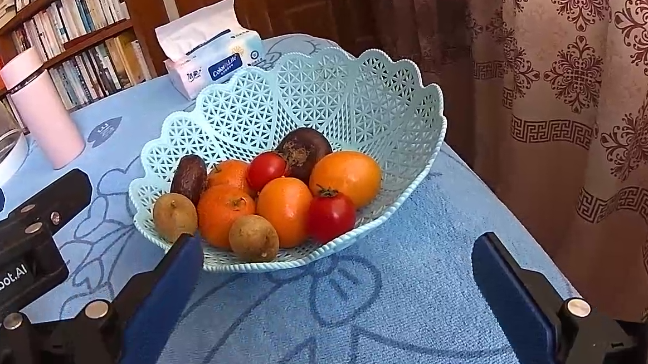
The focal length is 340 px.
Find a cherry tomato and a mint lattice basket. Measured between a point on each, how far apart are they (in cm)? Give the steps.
Cherry tomato: at (330, 215), depth ≈ 17.3 cm
Mint lattice basket: at (370, 105), depth ≈ 27.3 cm
Offset in the image plane ≈ 7.4 cm
Depth offset = 27.3 − 17.3 = 10.0 cm
Total distance = √(offset in the image plane² + depth offset²) = √(7.4² + 10.0²) = 12.4 cm
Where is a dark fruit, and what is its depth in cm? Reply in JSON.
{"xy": [188, 182], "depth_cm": 19.1}
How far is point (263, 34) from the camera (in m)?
1.272
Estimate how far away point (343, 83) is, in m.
0.290
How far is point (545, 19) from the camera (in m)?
0.462
